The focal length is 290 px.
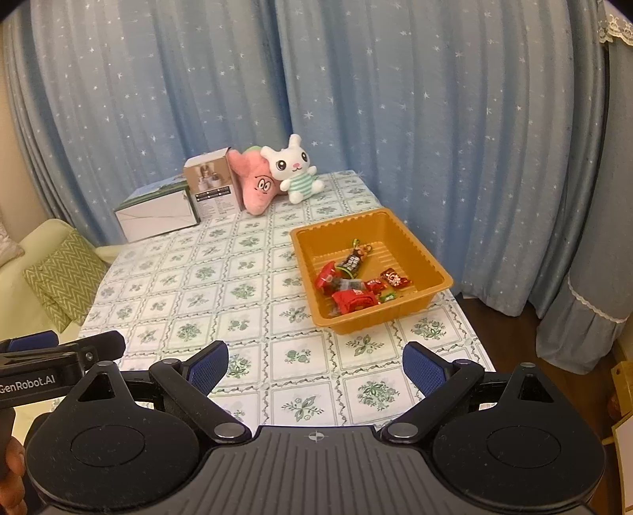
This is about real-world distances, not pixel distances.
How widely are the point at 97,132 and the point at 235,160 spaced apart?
89.2 centimetres

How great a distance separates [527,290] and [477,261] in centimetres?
29.2

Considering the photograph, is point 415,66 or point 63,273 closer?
point 415,66

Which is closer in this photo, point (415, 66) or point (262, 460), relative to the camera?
point (262, 460)

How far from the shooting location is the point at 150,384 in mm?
77

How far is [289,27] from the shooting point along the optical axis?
68.2cm

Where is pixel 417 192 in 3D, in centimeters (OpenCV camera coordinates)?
(39.0, -30.8, 104.7)

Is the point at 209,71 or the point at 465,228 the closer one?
the point at 209,71

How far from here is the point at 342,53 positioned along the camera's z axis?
0.76m

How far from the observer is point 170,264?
2.294ft

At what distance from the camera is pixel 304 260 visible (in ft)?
1.68

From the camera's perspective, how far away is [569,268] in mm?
964

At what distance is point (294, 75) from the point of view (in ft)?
2.58

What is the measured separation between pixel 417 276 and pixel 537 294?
1.15 meters

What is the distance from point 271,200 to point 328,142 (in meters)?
0.30

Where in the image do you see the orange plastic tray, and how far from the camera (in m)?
[412, 313], 0.457 m

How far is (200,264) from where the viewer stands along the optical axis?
67.6cm

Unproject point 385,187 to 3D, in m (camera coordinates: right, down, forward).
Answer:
(0.270, -0.329, 1.071)
